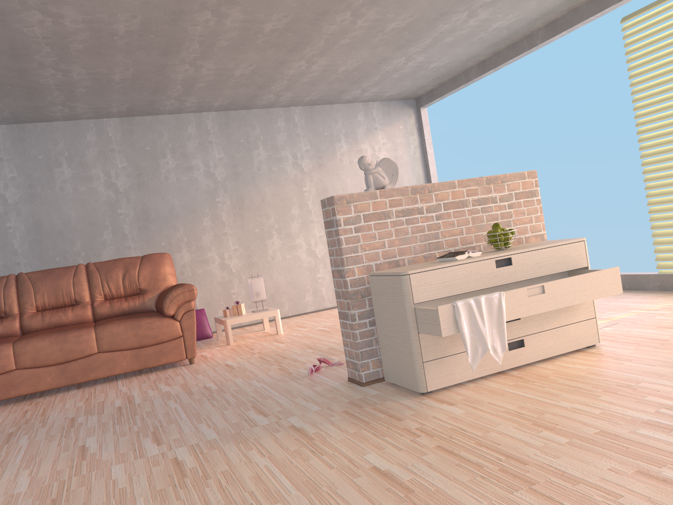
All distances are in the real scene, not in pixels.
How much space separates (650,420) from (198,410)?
2231mm

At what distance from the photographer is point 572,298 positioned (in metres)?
2.92

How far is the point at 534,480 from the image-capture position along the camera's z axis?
1.77 meters

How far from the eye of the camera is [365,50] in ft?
17.3

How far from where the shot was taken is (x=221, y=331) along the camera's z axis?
233 inches

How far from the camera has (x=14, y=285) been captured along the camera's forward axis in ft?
16.3

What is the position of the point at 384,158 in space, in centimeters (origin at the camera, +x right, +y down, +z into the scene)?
(27, -54, 336)

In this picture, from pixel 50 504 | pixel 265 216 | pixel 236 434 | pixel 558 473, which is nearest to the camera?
pixel 558 473

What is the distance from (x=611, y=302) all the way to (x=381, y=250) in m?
2.33

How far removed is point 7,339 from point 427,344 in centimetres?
343

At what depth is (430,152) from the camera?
7565mm

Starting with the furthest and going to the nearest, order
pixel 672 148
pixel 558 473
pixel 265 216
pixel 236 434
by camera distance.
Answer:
pixel 265 216 → pixel 672 148 → pixel 236 434 → pixel 558 473

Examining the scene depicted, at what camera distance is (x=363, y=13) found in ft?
14.4

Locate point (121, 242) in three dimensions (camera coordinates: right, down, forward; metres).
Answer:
(-2.28, -0.11, 6.19)

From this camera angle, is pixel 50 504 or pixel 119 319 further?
pixel 119 319

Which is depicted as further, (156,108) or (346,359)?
(156,108)

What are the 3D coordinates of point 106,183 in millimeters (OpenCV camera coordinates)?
(-2427, -733, 6159)

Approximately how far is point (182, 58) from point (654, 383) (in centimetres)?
405

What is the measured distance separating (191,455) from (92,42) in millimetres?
3076

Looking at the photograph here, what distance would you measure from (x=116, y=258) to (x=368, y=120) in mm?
3443

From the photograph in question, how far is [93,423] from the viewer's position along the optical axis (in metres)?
3.31

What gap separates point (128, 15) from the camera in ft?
12.4

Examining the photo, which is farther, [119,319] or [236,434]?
[119,319]
